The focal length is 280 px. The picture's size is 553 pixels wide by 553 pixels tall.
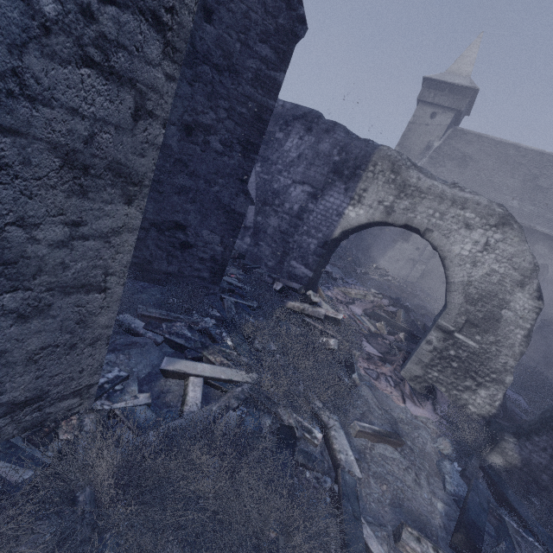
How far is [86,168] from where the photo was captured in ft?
5.10

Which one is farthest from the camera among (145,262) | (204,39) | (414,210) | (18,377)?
(414,210)

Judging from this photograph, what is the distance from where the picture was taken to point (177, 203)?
4871 mm

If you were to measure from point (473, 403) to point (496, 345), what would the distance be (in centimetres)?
121

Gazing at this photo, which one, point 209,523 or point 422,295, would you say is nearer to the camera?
point 209,523

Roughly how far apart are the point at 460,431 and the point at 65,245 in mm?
5854

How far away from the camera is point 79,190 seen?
1581mm

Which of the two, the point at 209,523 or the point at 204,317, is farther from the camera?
the point at 204,317

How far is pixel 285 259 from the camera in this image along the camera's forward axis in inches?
297

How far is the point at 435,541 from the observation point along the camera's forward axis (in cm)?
286

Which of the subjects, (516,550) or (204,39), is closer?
(516,550)

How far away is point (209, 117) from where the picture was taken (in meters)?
4.49

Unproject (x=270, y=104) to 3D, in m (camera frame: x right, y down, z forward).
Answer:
(-0.11, -2.91, 4.67)

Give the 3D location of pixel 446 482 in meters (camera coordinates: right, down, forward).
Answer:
(2.31, 2.81, 3.77)

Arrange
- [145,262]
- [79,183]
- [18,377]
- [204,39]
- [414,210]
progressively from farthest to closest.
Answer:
1. [414,210]
2. [145,262]
3. [204,39]
4. [18,377]
5. [79,183]

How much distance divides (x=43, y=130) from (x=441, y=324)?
20.7 feet

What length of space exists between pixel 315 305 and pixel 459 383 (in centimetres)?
342

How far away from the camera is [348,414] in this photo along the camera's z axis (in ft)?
14.0

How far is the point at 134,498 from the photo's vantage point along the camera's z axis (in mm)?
2113

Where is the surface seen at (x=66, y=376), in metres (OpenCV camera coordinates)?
(-1.64, 0.78, 2.16)

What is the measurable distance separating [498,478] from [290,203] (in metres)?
6.56

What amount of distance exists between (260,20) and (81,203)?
171 inches

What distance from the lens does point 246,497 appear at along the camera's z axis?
7.74 ft
